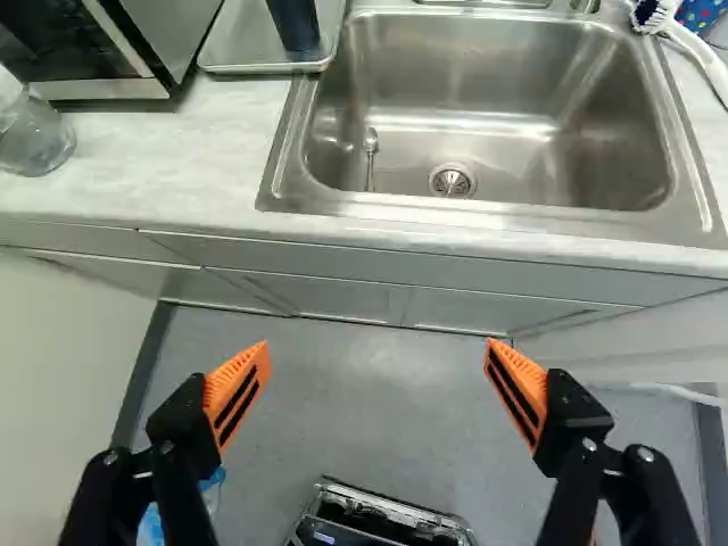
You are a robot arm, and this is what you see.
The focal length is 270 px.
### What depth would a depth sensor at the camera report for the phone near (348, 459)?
Phone not found.

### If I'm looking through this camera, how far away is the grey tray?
Approx. 19.0 inches.

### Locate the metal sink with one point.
(570, 125)

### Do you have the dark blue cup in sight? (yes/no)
Yes.

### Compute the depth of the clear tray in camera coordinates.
No clear tray in this image.

